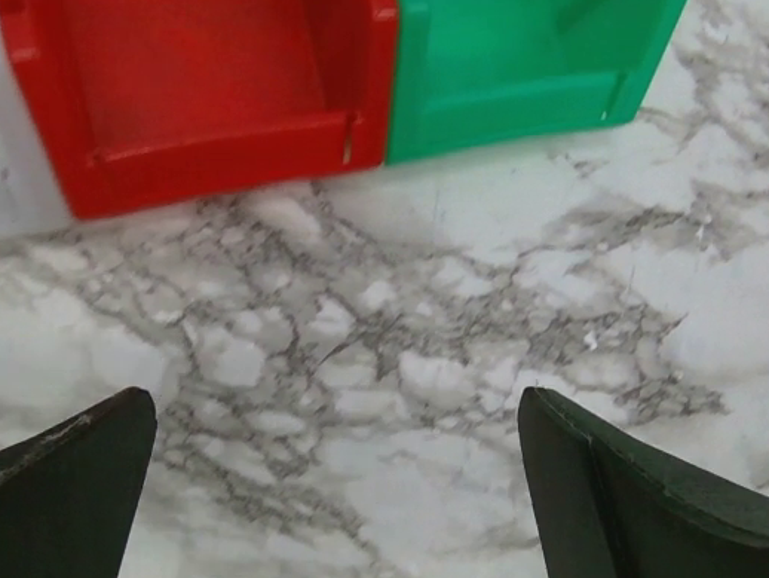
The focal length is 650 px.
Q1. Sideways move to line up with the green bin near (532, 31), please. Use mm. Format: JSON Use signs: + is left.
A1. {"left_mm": -87}

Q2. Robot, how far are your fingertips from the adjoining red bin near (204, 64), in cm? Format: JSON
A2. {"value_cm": 18.7}

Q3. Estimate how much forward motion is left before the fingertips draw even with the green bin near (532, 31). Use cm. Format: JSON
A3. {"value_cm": 22.2}

